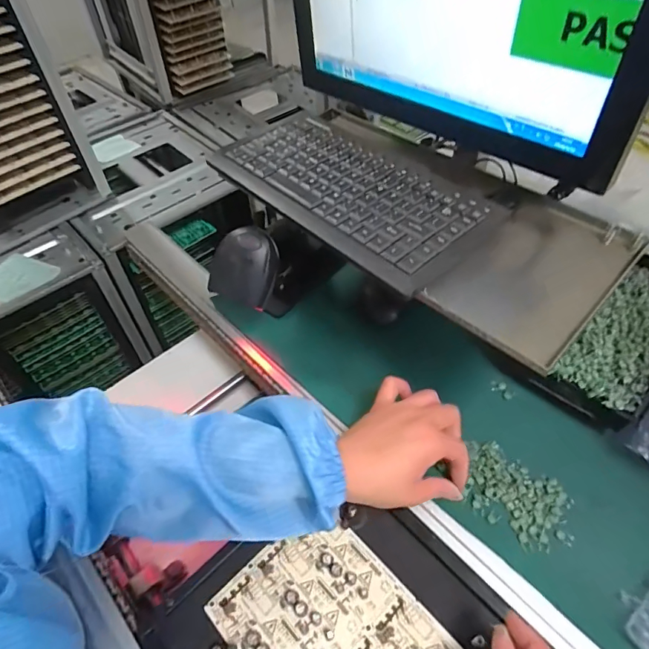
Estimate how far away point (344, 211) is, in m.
0.452
